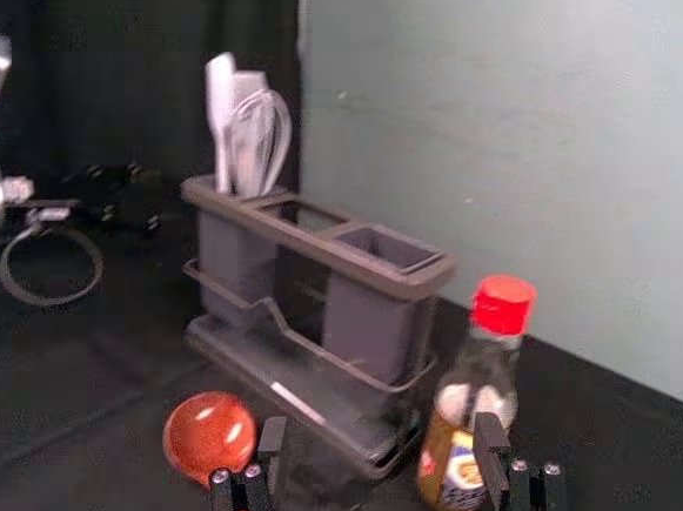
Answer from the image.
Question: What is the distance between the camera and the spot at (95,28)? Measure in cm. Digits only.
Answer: 78.2

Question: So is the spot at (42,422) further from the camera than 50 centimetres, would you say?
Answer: No

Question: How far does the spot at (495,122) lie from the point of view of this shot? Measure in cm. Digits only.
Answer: 78.9

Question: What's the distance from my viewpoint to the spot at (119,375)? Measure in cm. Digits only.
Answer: 40.5

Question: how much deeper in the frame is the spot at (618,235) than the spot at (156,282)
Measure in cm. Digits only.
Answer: 16.3

